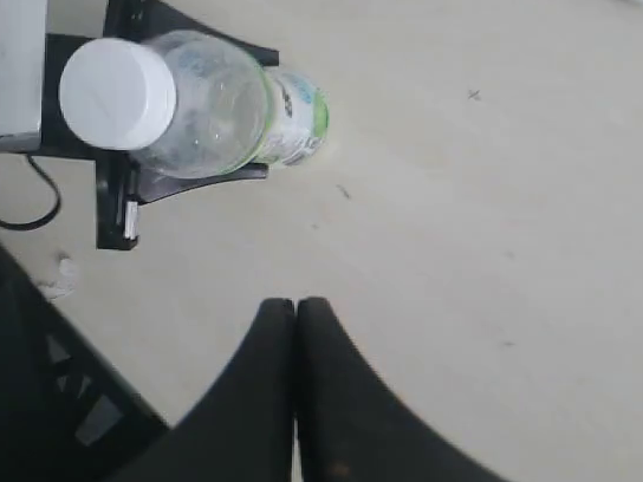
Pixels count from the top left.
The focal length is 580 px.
**Suppose the image is cut in two down the middle and only the left piece is saved. Is the cap at pixel (117, 93) in the saved piece?**
yes

**To push the bottle at pixel (180, 99) toward the gripper, which side of it should your hand go on, right or left, as seen from the camera?**
left

**Of two statements, 'the bottle at pixel (180, 99) is left of the centre' and 'the bottle at pixel (180, 99) is right of the centre', which is false, the first or the second?**
the second

